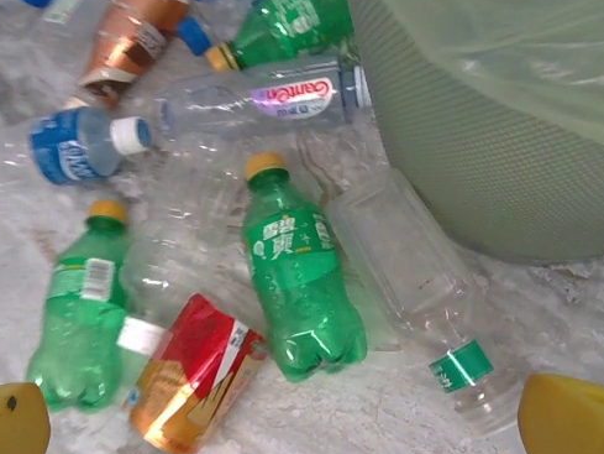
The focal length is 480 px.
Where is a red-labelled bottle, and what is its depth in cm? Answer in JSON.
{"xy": [192, 375], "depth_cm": 29.2}
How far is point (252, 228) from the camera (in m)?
0.321
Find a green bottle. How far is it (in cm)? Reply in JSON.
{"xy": [298, 264], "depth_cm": 30.1}
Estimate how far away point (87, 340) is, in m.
0.326
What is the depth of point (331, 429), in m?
0.315
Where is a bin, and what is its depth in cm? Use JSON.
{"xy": [524, 84], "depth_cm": 13.6}
